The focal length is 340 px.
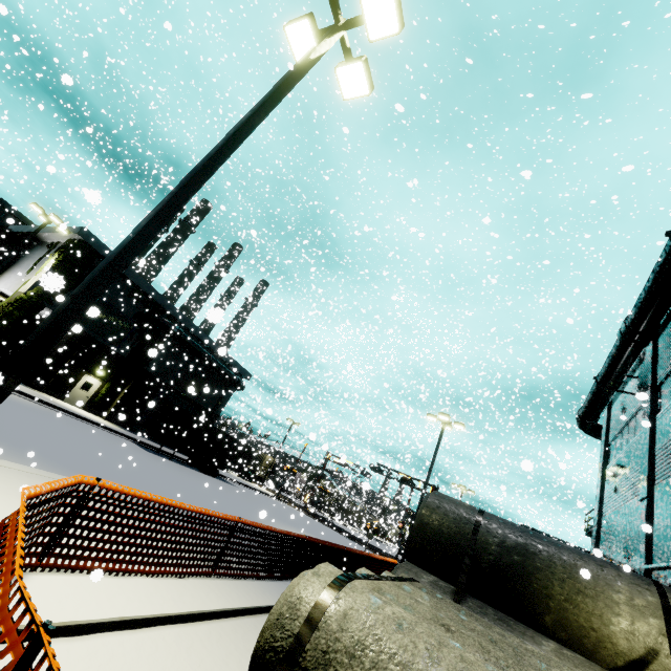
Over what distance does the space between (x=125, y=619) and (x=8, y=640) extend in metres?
3.52

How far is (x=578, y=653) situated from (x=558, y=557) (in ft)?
4.77

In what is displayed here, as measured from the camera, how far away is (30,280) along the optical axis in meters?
22.5

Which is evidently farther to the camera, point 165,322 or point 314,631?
point 165,322

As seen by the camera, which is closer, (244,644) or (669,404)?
(244,644)

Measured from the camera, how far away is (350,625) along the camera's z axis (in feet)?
7.29

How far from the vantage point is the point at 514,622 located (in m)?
6.12

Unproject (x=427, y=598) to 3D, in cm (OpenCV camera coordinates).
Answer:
(111, 317, 405)

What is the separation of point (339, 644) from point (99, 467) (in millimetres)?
13396

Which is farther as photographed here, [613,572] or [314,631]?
[613,572]

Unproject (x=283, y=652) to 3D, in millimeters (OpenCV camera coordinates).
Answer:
(-334, 2040, 2158)

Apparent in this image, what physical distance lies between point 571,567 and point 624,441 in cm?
1623

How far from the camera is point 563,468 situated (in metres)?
7.17

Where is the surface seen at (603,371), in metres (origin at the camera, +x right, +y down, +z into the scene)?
(13.80, 1.86, 17.28)

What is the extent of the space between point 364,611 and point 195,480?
22.5 meters

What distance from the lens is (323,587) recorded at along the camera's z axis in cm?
246

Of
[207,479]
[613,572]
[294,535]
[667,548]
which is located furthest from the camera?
[207,479]

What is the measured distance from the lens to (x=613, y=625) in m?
5.87

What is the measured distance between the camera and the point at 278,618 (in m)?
2.29

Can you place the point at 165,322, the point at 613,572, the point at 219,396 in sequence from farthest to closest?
1. the point at 219,396
2. the point at 165,322
3. the point at 613,572

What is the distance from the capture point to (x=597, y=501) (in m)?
19.8

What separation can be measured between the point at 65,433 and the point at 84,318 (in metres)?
13.7

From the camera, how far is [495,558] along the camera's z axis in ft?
22.7
